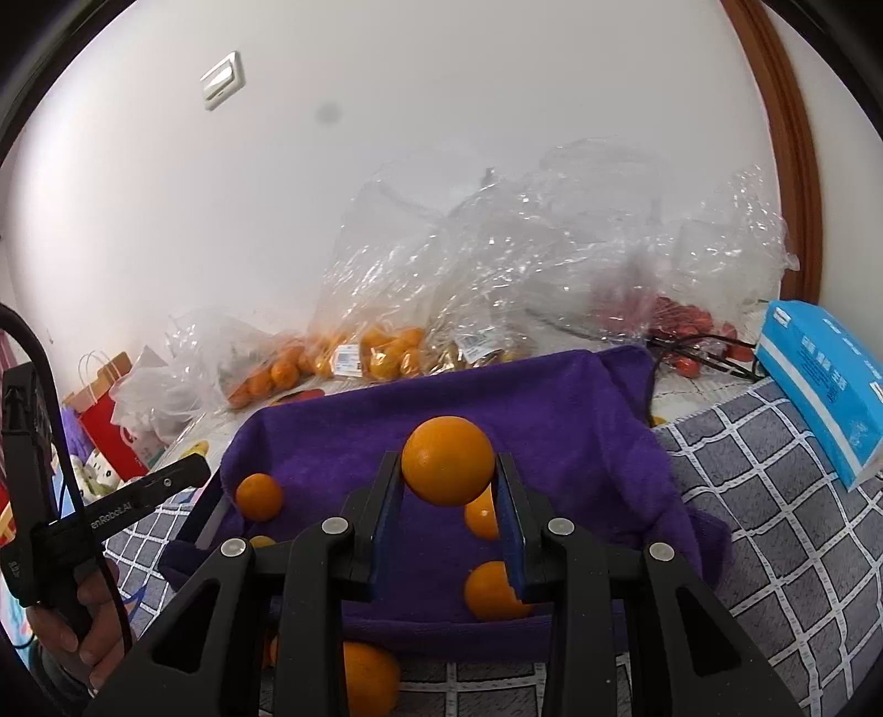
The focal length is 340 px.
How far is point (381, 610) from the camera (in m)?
0.151
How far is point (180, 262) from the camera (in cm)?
46.4
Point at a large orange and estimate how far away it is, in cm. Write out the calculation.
Location: (446, 456)
Endpoints: (407, 440), (489, 481)
Apparent size = √((489 - 407)² + (481 - 440)²) = 92 px
Actual size ≈ 3.0 cm
Distance from the camera = focal length × actual size / apparent size = 340 × 3.0 / 92 = 11.1 cm
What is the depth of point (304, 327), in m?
0.491
